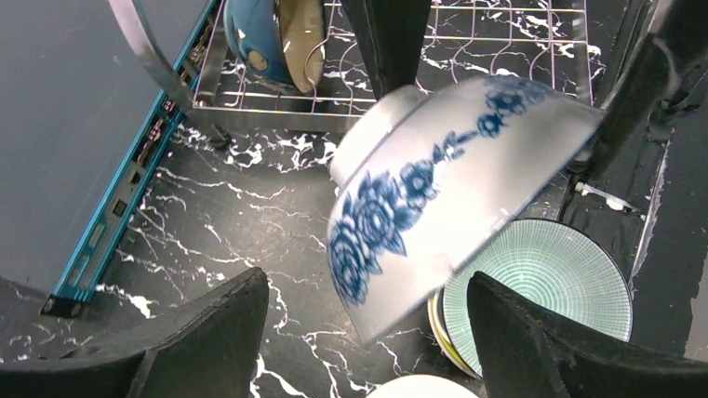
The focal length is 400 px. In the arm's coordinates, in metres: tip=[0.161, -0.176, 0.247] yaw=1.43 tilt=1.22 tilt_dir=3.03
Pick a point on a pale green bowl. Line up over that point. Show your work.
Pale green bowl: pixel (543, 279)
Where the gripper would land: (365, 274)
Offset right in the picture ≈ 0.110 m
Offset up in the picture ≈ 0.025 m
Picture right, in the arm's axes = (cos(yaw), sin(yaw)) = (cos(1.43), sin(1.43)) = (0.140, 0.990)
Picture up, in the arm's axes = (-sin(yaw), cos(yaw)) = (-0.990, 0.140)
Move = offset right × picture right + offset up × picture up = 0.110 × (0.140, 0.990) + 0.025 × (-0.990, 0.140) = (-0.009, 0.112) m
Goal = tip + move = (0.161, -0.176) + (-0.009, 0.112) = (0.152, -0.064) m
Length of the move = √((-0.009)² + 0.112²) = 0.112 m
Lined up already (within 0.02 m)? 0.112 ≥ 0.02, so no
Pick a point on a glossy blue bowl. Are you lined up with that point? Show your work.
Glossy blue bowl: pixel (255, 37)
Where the gripper would land: (365, 274)
Offset right in the picture ≈ -0.104 m
Offset up in the picture ≈ 0.225 m
Picture right, in the arm's axes = (cos(yaw), sin(yaw)) = (cos(1.43), sin(1.43)) = (0.140, 0.990)
Picture up, in the arm's axes = (-sin(yaw), cos(yaw)) = (-0.990, 0.140)
Move = offset right × picture right + offset up × picture up = -0.104 × (0.140, 0.990) + 0.225 × (-0.990, 0.140) = (-0.237, -0.071) m
Goal = tip + move = (0.161, -0.176) + (-0.237, -0.071) = (-0.076, -0.247) m
Length of the move = √((-0.237)² + (-0.071)²) = 0.247 m
Lined up (within 0.02 m)? 0.247 ≥ 0.02, so no
